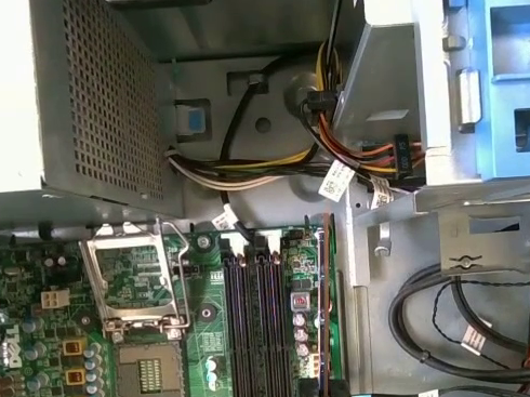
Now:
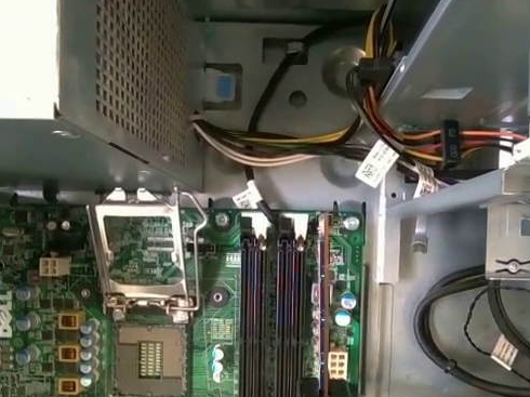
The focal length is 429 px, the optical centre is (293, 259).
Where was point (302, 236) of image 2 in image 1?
[276, 251]
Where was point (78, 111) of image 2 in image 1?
[61, 178]
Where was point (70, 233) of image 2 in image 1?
[67, 267]
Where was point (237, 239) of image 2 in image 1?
[218, 259]
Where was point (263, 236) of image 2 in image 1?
[241, 254]
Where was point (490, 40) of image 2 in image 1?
[408, 76]
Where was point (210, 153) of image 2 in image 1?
[187, 181]
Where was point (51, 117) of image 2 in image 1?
[39, 187]
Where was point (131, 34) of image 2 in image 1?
[101, 98]
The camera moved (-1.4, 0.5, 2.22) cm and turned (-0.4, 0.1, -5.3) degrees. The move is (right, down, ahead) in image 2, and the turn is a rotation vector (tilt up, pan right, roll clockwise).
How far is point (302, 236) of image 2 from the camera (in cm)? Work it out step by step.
Same point in image 1: (276, 251)
Lens distortion: small
With the camera's turn undone = (276, 251) rotated by (0.4, -0.1, 5.3) degrees = (276, 246)
Shift in x = 276 - 302 = -26 px
Pixels from centre = 276 - 293 = -17 px
Depth = (focal length * move right - pixels from centre * move ahead) / shift = (429 * (-1.4) - (-17) * 2.22) / (-26) = (-600.6 - (-37.74)) / (-26) = -562.86 / (-26) = 21.6 cm
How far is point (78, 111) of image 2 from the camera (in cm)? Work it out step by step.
Same point in image 1: (61, 178)
Lens distortion: small
With the camera's turn undone = (61, 178) rotated by (0.4, -0.1, 5.3) degrees = (68, 154)
Shift in y = 154 - 111 = 43 px
Pixels from centre = 154 - 259 = -105 px
Depth = (focal length * move down - pixels from centre * move ahead) / shift = (429 * 0.5 - (-105) * 2.22) / 43 = (214.5 - (-233.1)) / 43 = 447.6 / 43 = 10.4 cm
